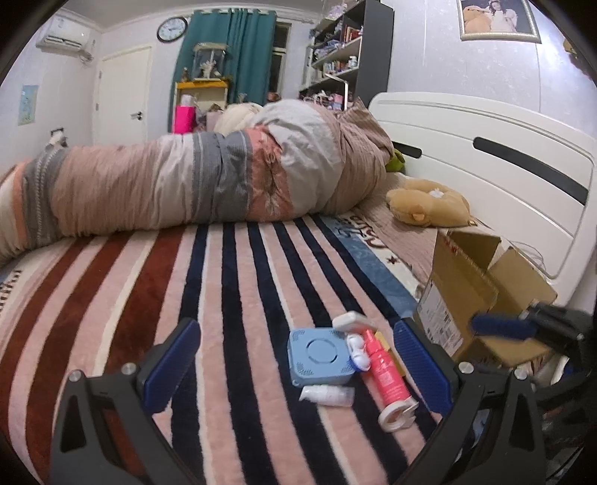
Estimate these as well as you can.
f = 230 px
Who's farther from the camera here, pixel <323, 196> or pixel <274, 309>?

pixel <323, 196>

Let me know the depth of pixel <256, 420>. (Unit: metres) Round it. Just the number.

0.20

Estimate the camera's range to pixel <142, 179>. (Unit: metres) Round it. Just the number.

0.43

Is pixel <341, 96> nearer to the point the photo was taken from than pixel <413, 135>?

no

